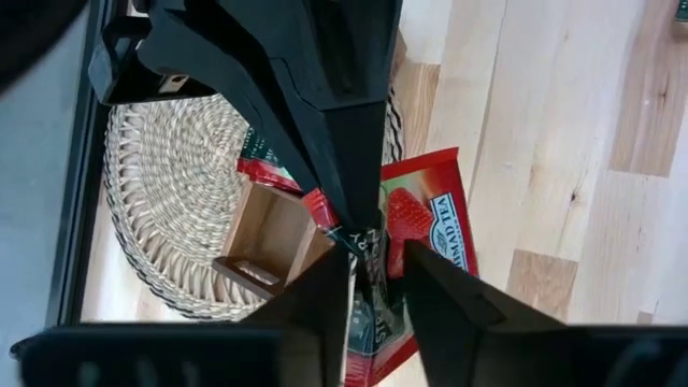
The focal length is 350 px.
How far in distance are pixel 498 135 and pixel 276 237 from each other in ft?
0.72

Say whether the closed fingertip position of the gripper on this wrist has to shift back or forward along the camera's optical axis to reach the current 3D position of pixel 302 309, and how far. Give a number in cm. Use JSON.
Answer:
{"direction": "back", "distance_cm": 4.5}

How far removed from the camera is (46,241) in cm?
46.2

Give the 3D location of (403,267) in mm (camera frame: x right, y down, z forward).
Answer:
(18, 22, 110)

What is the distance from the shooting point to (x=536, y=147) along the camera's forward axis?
0.28 meters

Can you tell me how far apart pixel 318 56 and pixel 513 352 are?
0.229 ft

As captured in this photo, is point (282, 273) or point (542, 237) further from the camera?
point (282, 273)

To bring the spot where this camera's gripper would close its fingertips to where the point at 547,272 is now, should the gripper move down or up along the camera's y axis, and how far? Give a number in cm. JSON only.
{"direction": "down", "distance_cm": 4.1}

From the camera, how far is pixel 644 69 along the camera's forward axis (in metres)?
0.25

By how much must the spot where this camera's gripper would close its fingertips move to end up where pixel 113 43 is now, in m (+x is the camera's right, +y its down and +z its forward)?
(-0.093, -0.073, 0.013)

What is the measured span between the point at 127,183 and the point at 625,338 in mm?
489

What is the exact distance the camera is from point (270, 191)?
0.33m

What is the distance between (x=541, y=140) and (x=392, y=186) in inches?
8.55

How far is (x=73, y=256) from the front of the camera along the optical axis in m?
0.44

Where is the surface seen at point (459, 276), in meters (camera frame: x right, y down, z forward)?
(0.025, 0.018, 0.078)

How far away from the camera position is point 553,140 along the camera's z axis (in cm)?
27.4

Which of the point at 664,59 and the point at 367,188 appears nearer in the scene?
the point at 367,188

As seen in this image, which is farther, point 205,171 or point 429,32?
point 205,171

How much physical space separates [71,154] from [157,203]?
5.93 inches

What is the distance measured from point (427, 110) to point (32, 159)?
525mm

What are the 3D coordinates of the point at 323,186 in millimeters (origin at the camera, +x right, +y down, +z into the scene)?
(-6, -3, 96)

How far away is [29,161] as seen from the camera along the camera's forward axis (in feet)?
1.55

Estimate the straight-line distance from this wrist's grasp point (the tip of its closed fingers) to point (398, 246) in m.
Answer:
0.008

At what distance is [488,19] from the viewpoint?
29.1cm

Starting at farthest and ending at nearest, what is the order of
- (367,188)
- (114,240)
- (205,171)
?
1. (114,240)
2. (205,171)
3. (367,188)

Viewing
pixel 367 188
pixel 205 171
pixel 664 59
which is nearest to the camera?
pixel 367 188

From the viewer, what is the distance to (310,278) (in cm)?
7.8
